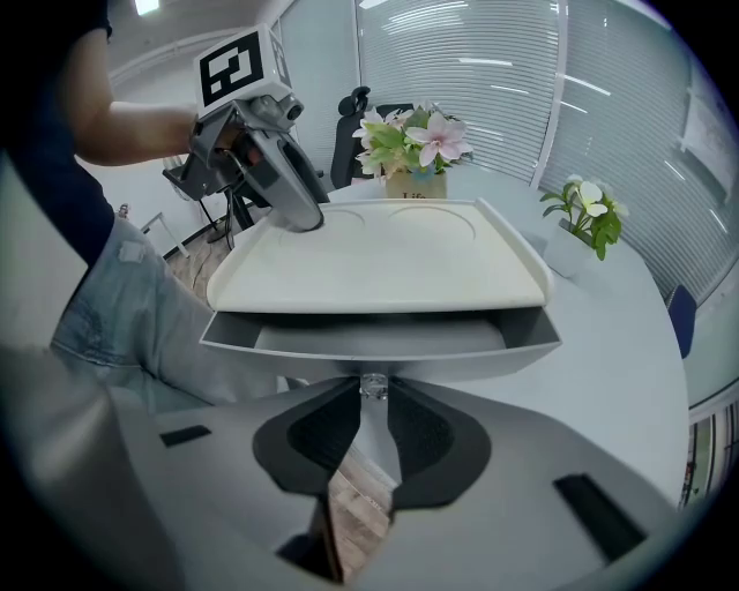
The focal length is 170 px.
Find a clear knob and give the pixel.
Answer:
(372, 388)

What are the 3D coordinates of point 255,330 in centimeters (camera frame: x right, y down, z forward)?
(-11.4, 3.6, 14.8)

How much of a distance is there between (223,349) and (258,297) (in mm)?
52

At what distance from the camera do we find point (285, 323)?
16.0cm

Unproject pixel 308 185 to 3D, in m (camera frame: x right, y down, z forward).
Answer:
(-0.078, -0.130, 0.183)

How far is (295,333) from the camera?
154mm

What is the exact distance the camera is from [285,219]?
0.175 meters

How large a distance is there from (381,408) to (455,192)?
0.506 metres

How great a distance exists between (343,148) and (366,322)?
1205 mm

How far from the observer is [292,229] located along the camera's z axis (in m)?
0.160

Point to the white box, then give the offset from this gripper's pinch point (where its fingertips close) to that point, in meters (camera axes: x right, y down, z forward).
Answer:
(381, 260), offset (0.012, -0.076, 0.013)

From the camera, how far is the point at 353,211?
0.172 metres

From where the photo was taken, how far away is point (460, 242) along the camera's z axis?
12.8cm

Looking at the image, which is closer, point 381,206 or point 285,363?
point 285,363

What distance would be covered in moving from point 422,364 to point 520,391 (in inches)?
4.02

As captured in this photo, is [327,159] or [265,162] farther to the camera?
[327,159]

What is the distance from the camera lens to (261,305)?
102 millimetres

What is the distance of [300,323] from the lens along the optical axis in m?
0.160

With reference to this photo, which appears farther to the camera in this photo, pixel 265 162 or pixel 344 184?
pixel 344 184

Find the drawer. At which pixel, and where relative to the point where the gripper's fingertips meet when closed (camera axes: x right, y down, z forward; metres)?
(381, 336), offset (0.014, -0.016, 0.042)
